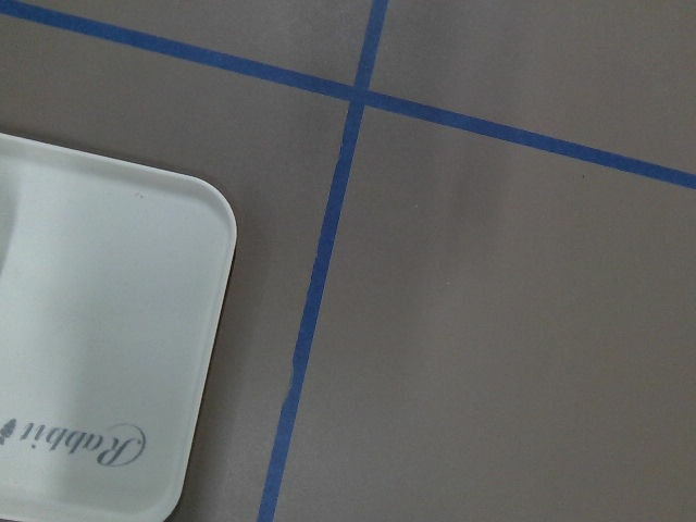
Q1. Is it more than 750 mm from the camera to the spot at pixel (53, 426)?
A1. No

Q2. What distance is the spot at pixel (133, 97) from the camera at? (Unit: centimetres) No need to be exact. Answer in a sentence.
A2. The spot at pixel (133, 97) appears at a camera distance of 32 cm.

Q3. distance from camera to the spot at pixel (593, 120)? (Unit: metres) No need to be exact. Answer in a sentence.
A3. The distance from the camera to the spot at pixel (593, 120) is 0.35 m.

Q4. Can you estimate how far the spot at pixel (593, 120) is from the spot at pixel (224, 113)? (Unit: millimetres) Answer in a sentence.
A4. A string stretched from the spot at pixel (224, 113) to the spot at pixel (593, 120) would measure 252 mm.

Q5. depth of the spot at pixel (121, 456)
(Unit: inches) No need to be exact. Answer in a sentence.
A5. The distance from the camera to the spot at pixel (121, 456) is 12 in.

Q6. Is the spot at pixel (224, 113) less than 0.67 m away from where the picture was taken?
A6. Yes

